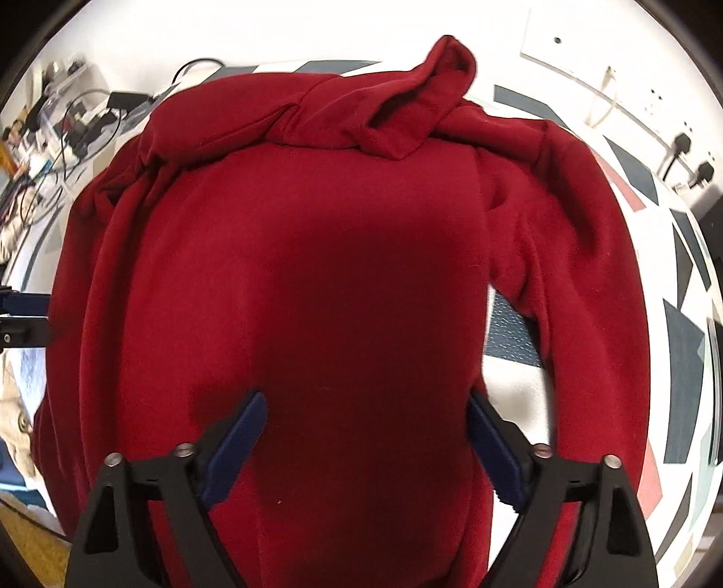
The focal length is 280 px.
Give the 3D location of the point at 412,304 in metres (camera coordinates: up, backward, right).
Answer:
(0.002, -0.116, 0.022)

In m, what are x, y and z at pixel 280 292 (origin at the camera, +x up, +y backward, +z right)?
(0.007, -0.123, -0.036)

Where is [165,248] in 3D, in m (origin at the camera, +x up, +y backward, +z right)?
(0.037, -0.136, -0.119)

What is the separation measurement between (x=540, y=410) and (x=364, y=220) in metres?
0.13

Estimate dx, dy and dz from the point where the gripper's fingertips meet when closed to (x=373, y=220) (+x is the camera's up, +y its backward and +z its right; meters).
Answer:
(0.079, -0.002, 0.005)

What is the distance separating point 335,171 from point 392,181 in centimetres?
3.4

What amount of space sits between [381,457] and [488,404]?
0.151ft

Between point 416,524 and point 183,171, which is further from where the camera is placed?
point 183,171

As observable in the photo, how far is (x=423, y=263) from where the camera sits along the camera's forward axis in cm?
12.2

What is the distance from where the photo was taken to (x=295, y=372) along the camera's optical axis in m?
0.11

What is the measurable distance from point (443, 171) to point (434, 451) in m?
0.14

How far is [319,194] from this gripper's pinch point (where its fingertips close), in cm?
10.1

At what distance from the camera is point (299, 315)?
11.9 centimetres

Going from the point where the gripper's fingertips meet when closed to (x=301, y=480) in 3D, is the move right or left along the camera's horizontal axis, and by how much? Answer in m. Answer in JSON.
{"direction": "left", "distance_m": 0.025}

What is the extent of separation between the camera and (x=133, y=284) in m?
0.13

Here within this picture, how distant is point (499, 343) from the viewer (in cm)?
11.9

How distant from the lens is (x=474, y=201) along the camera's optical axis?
132 millimetres

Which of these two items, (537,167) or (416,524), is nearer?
(416,524)

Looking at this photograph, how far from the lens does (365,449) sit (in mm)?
99

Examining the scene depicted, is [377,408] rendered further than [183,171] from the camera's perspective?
No

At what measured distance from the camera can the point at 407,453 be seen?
0.318 feet

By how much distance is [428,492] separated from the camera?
91 millimetres

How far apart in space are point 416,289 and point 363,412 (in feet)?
0.18

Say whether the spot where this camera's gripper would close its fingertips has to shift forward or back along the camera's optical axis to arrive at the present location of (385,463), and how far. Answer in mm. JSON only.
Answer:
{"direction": "back", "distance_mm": 33}

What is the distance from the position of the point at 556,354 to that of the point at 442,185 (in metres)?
0.10
